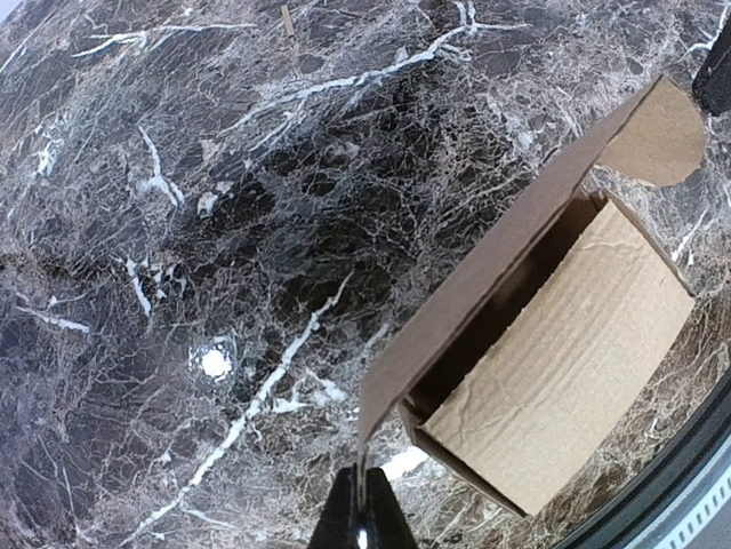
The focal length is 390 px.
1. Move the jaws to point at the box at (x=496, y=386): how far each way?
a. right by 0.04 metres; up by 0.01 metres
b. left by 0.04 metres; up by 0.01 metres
a. right by 0.04 metres; up by 0.01 metres
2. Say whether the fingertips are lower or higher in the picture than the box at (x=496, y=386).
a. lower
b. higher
a. lower
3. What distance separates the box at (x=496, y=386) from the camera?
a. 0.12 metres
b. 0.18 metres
a. 0.12 metres
